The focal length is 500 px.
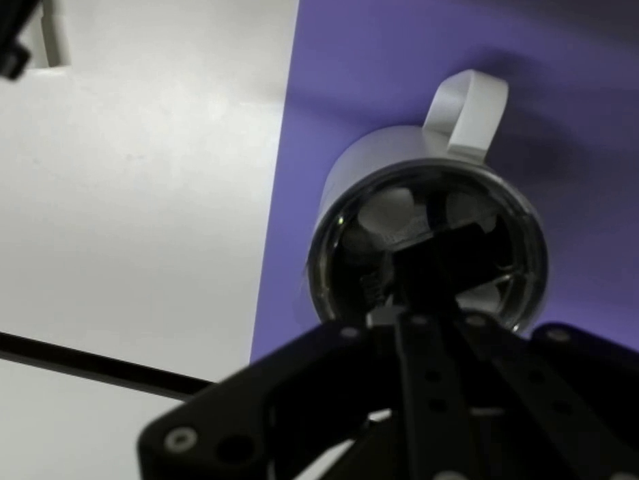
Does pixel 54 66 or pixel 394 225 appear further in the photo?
pixel 54 66

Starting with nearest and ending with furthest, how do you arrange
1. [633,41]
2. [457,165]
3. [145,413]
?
[457,165] < [633,41] < [145,413]

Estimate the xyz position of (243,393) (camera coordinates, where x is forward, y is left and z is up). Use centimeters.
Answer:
(9.8, 1.5, -3.0)

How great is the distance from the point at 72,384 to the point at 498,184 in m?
0.296

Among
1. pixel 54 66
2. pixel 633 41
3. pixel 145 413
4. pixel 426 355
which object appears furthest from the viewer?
pixel 145 413

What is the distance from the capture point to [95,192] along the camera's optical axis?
0.281 meters

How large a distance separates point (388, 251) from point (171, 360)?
0.637 feet

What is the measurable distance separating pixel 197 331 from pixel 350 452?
0.775 ft

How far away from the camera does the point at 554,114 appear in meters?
0.248

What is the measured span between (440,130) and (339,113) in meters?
0.054

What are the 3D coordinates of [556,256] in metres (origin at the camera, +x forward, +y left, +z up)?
(0.274, -0.130, -0.009)

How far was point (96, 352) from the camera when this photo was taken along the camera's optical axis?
1.044 ft

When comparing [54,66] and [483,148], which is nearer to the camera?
[483,148]

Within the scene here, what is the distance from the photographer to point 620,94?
0.797 ft

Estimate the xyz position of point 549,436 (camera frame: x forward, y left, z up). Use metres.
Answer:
(0.080, -0.037, -0.032)

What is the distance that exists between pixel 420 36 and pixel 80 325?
0.257 metres

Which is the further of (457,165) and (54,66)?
(54,66)

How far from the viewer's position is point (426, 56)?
243mm

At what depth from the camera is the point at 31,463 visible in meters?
0.353

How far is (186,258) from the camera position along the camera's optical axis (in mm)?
291

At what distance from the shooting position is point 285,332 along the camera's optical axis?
0.989 ft

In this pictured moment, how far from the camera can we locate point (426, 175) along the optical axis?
0.169 meters

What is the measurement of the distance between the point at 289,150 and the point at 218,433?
0.638 feet
